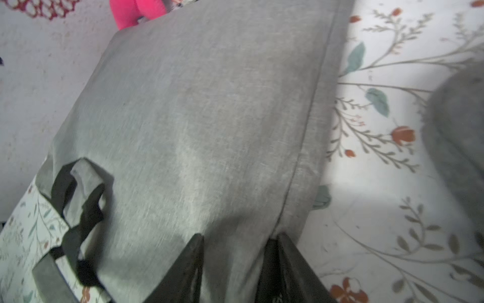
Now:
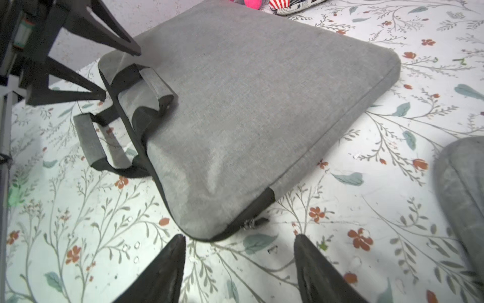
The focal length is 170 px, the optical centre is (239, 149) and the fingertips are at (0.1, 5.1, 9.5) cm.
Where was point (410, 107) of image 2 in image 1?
[365, 49]
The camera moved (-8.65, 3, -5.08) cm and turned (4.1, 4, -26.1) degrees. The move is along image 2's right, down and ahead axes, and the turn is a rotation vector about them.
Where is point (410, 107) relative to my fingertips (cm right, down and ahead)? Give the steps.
Match in image 1: (365, 49)
Lens distortion: small
With the camera's turn undone = (365, 49) rotated by (-4.1, -4, 26.1) degrees = (370, 126)
Disparity in x = 370 - 410 = -40 px
Pixels from centre = 370 - 239 = 131 px
Depth = (focal length * move right - pixels from centre * move ahead) / disparity = (170 * (-8.65) - 131 * (-5.08)) / (-40) = (-1470.5 - (-665.48)) / (-40) = -805.02 / (-40) = 20.1 cm
Right of the camera ~ 20.3 cm
Down from the camera ~ -4.7 cm
From the fingertips = (right, down, depth) - fingertips = (20.3, -4.7, 20.1) - (0.1, 5.1, 9.5) = (20.2, -9.8, 10.6) cm
Between the fingers? no
